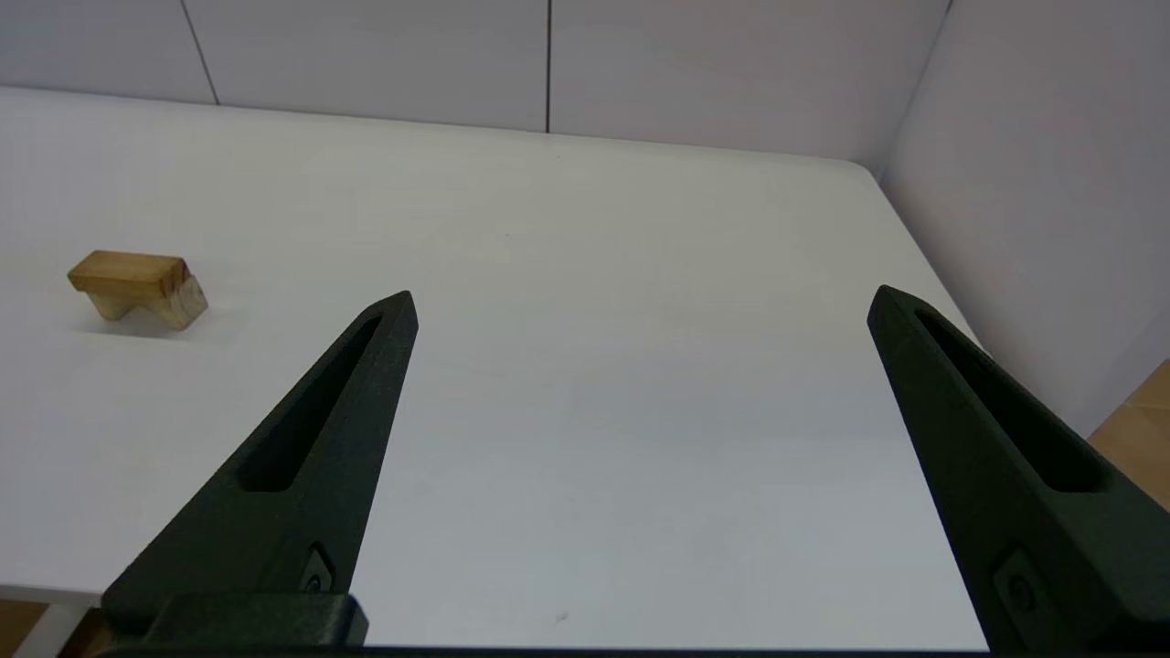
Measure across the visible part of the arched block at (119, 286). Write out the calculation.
Actual size ≈ 8.5 cm
Opposite edges: (69, 280), (205, 297)
Apparent size = sqrt((205 - 69)^2 + (297 - 280)^2) = 137 px
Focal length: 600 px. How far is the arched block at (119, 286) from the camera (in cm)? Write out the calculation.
Distance = focal length * actual size / apparent size = 600 * 8.5 / 137 = 37.2 cm
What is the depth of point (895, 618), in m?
0.278
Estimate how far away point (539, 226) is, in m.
0.534
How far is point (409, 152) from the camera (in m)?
0.633
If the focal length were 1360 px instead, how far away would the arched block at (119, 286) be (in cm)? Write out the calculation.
Distance = focal length * actual size / apparent size = 1360 * 8.5 / 137 = 84.4 cm
